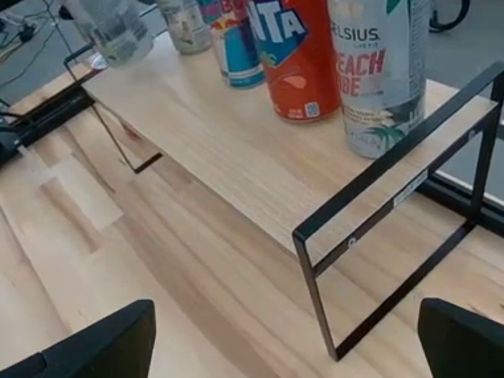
Gripper-to-blue can at pixel [242, 79] alignment offset, please. [m]
=> left 0.020 m; up 0.055 m
From the tips of the fingers, how far forward along the approach axis is the blue can at pixel [242, 79] in m?
=> 0.338 m
How much space is there between your fingertips and the orange can at pixel [289, 21] in m?
=> 0.243 m
